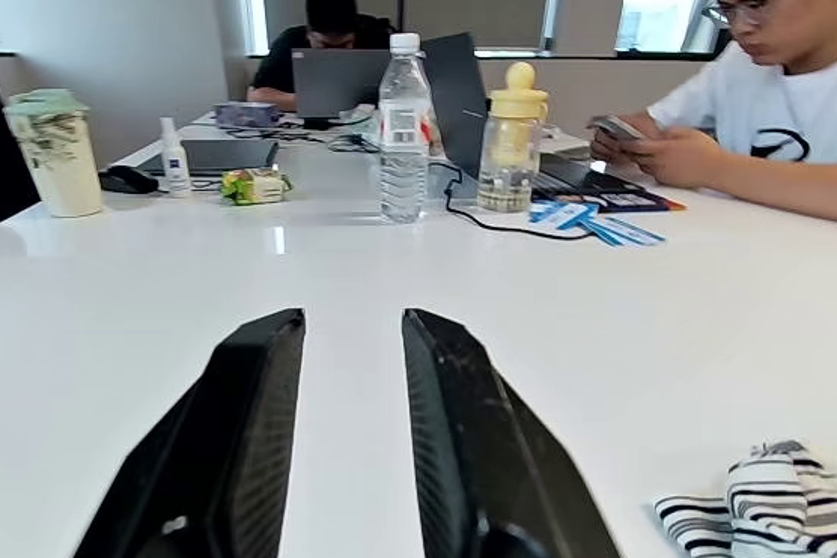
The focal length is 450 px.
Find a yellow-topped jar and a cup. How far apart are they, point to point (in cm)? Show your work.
Yellow-topped jar: pixel (511, 143), depth ≈ 64.2 cm
Cup: pixel (59, 152), depth ≈ 58.9 cm
Difference across the image ≈ 60.0 cm
Depth difference = 64.2 - 58.9 = 5.3 cm
Straight-line distance = √(difference across the image² + depth difference²) = √(60.0² + 5.3²) = 60.2 cm
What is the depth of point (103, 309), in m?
0.413
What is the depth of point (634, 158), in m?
0.829
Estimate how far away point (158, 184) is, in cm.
77.1
